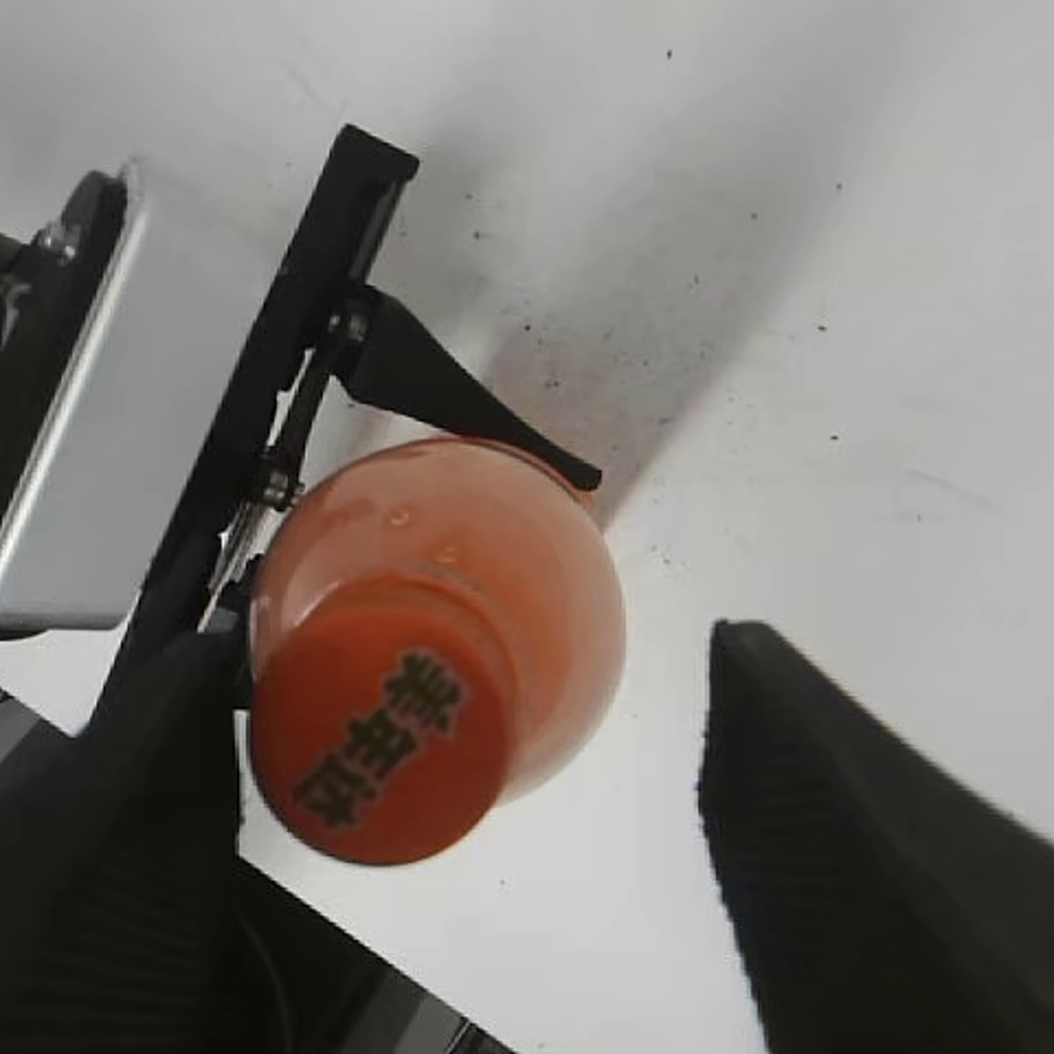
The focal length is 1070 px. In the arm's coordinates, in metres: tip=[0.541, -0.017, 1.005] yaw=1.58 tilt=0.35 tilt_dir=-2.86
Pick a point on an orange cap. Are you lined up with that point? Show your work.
Orange cap: at (378, 714)
Going straight down, the gripper lands at: (473, 712)
Gap right in the picture ~ -0.008 m
Gap up in the picture ~ 0.003 m
Picture right, in the arm's axes = (cos(yaw), sin(yaw)) = (cos(1.58), sin(1.58)) = (-0.009, 1.000)
Picture up, in the arm's axes = (-sin(yaw), cos(yaw)) = (-1.000, -0.009)
Move = gap right * picture right + gap up * picture up = -0.008 * (-0.009, 1.000) + 0.003 * (-1.000, -0.009) = (-0.003, -0.008) m
Target = tip + move = (0.541, -0.017) + (-0.003, -0.008) = (0.538, -0.025) m
Distance to move = sqrt((-0.003)**2 + (-0.008)**2) = 0.009 m
Lined up (within 0.02 m)? 0.009 < 0.02, so yes
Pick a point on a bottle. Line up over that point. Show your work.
Bottle: at (438, 615)
Going straight down, the gripper lands at: (473, 712)
Gap right in the picture ~ -0.003 m
Gap up in the picture ~ 0.012 m
Picture right, in the arm's axes = (cos(yaw), sin(yaw)) = (cos(1.58), sin(1.58)) = (-0.009, 1.000)
Picture up, in the arm's axes = (-sin(yaw), cos(yaw)) = (-1.000, -0.009)
Move = gap right * picture right + gap up * picture up = -0.003 * (-0.009, 1.000) + 0.012 * (-1.000, -0.009) = (-0.012, -0.003) m
Target = tip + move = (0.541, -0.017) + (-0.012, -0.003) = (0.529, -0.020) m
Distance to move = sqrt((-0.012)**2 + (-0.003)**2) = 0.012 m
Lined up before the move (within 0.02 m)? 0.012 < 0.02, so yes
